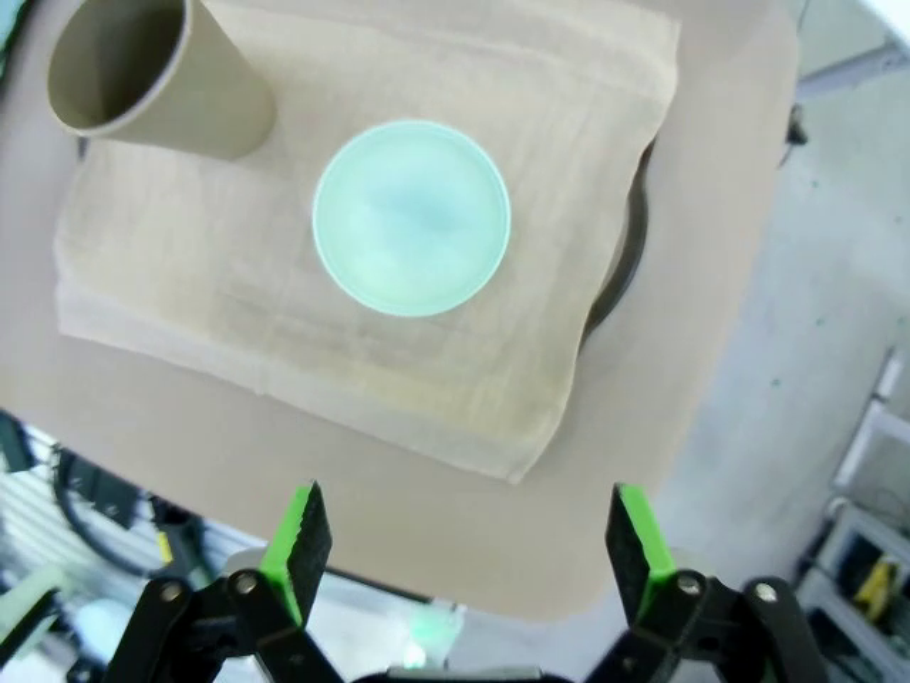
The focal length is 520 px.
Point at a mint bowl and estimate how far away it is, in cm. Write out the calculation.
Position in the image: (413, 216)
Endpoints: (312, 218), (509, 218)
Size in the image = 509 - 312 = 197 px
Physical size: about 11.3 cm
Distance from the camera = focal length * physical size / size in the image = 520 * 11.3 / 197 = 29.8 cm
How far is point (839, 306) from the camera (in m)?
1.254
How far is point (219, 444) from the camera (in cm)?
37.2
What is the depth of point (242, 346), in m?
0.342
